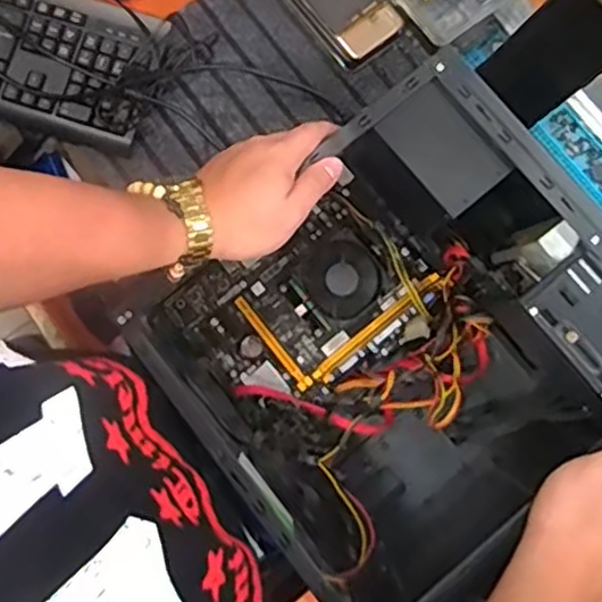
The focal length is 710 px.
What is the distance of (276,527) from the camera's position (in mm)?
554

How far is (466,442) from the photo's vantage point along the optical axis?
70.4cm

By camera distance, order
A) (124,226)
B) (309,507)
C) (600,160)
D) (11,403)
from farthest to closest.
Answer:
(600,160) → (309,507) → (124,226) → (11,403)

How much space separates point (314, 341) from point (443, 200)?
201mm

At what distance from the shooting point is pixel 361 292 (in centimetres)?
66.5

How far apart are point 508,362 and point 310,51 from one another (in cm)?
37.0

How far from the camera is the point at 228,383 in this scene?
0.677 meters

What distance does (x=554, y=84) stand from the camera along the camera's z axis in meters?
0.648

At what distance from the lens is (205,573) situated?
0.420 m

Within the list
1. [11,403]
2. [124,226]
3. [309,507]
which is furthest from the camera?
[309,507]

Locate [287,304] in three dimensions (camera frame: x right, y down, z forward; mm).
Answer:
(-14, 0, 702)

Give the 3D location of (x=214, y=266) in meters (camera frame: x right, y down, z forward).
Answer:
(-0.087, -0.037, 0.708)

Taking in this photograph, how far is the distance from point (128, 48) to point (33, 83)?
107mm

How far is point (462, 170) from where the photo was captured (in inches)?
22.47

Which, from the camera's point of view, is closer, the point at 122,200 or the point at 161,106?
the point at 122,200

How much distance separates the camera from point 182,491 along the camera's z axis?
1.499 feet

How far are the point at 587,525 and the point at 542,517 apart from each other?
29mm

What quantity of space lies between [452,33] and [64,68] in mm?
405

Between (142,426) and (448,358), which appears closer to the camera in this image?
(142,426)

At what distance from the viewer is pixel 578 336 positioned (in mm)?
569

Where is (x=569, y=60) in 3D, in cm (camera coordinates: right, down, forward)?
(23.8, -21.5, 62.5)

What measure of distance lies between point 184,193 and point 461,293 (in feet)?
0.991
